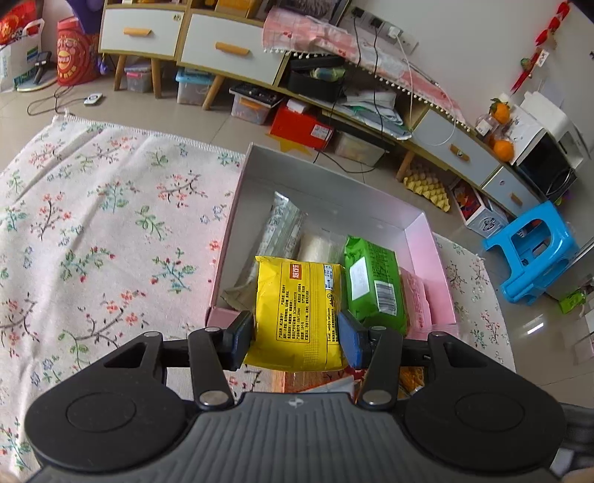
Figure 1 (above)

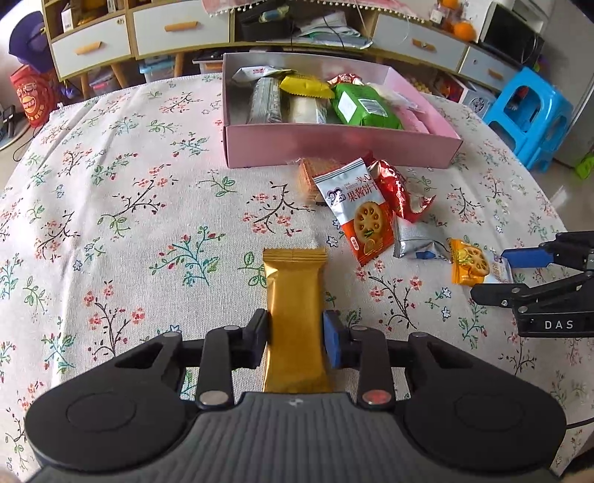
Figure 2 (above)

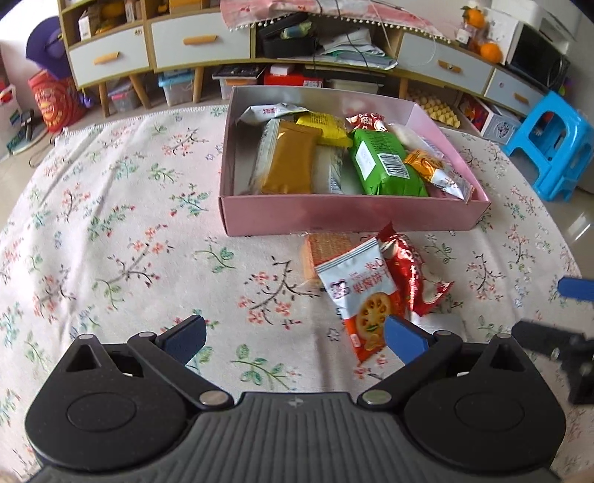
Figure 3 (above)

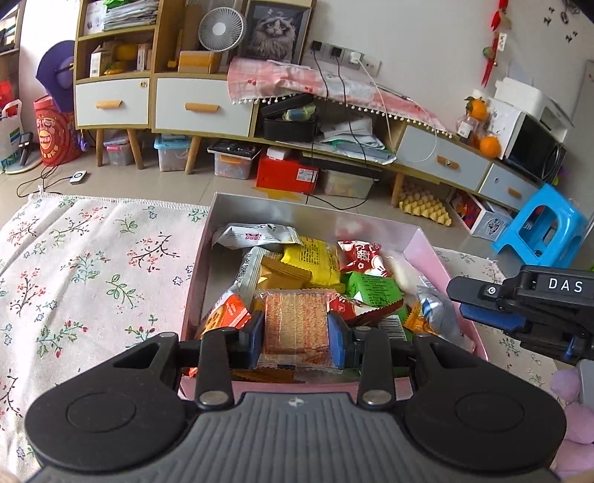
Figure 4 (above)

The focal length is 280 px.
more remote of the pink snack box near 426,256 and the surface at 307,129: surface at 307,129
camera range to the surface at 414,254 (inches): 12.6
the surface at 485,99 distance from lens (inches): 35.5
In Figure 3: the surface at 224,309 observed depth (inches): 7.1
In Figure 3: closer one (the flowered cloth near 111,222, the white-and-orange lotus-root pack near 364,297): white-and-orange lotus-root pack
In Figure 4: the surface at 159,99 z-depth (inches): 30.0
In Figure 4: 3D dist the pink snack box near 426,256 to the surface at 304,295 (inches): 8.3
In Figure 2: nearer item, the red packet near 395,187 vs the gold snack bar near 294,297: gold snack bar
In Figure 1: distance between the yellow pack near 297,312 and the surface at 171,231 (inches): 6.1
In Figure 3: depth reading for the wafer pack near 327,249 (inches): 7.7
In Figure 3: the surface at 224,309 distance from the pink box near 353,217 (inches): 4.6
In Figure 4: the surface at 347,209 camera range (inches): 40.4
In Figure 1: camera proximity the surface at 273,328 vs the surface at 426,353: surface at 426,353
